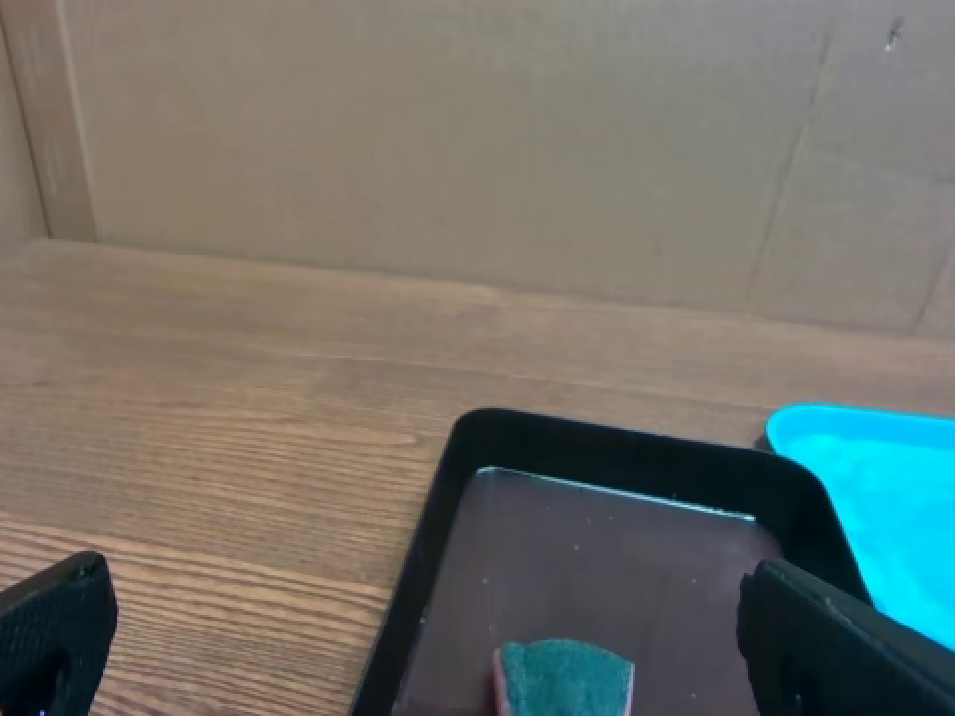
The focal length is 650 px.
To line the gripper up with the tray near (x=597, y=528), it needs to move nine centimetres right.
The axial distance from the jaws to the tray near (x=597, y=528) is nineteen centimetres.
